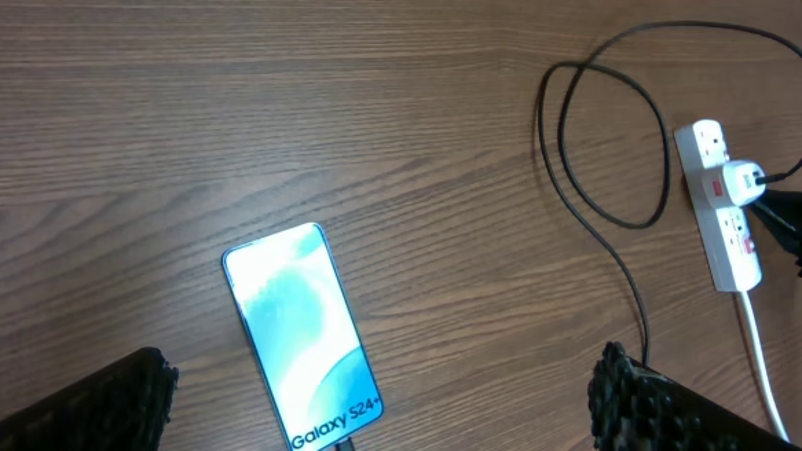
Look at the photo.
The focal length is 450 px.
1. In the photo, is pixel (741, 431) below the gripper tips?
yes
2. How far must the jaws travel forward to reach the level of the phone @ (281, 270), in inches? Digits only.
8.0
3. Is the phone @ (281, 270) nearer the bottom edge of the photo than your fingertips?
no
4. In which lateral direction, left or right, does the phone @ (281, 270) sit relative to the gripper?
left
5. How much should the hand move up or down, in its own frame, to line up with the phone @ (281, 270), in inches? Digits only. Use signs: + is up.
-4.2
